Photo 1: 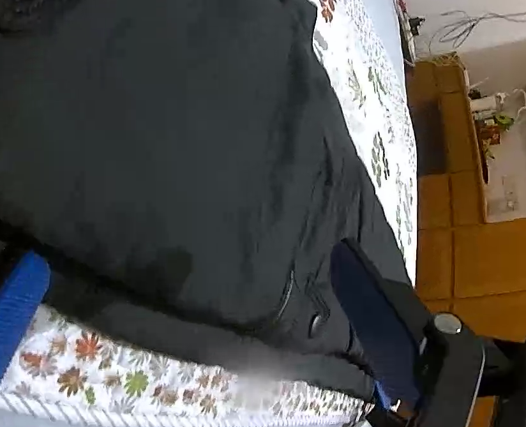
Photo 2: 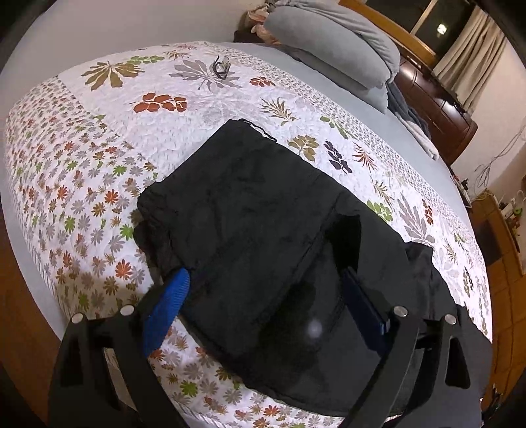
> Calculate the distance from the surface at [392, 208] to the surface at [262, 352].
~1.3 feet
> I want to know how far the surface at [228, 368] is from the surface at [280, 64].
~2.9 feet
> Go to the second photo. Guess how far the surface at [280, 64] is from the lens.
~2.1 feet
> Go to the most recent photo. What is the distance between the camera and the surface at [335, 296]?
~0.4 feet
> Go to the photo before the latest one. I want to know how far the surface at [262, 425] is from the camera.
~0.9 feet
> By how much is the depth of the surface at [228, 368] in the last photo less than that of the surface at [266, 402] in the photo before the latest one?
0.5 feet
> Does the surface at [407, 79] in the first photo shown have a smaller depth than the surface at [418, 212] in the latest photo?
no
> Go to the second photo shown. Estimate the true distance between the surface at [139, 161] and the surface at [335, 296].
~0.7 feet
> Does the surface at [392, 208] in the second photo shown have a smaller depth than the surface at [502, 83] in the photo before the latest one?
yes
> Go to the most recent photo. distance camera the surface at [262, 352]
~0.3 feet
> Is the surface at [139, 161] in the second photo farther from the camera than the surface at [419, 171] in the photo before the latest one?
no
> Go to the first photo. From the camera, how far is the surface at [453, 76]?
~7.4 feet
